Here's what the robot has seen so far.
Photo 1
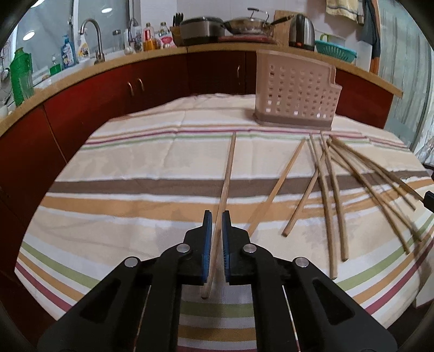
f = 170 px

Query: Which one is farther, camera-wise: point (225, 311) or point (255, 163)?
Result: Point (255, 163)
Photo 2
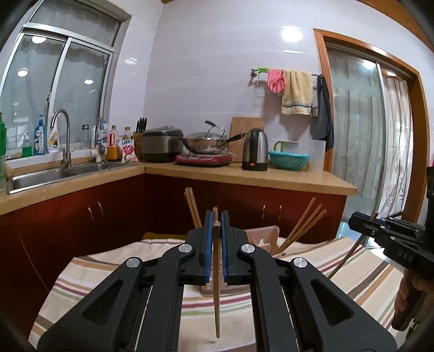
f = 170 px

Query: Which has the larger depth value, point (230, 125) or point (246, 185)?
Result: Point (230, 125)
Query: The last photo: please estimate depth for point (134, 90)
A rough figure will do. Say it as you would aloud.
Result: Fifty-four inches
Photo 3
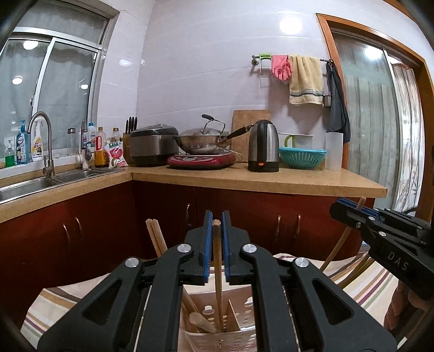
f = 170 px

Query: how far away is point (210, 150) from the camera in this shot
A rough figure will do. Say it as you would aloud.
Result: Thirty-three inches
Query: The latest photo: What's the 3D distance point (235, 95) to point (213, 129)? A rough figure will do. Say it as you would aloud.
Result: Eighteen inches
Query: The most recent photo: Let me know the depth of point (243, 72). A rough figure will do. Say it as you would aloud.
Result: Forty inches
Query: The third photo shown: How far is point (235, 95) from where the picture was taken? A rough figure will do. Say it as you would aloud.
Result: Forty-two inches
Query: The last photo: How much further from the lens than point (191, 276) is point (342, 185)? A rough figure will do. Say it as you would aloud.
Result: Sixteen inches
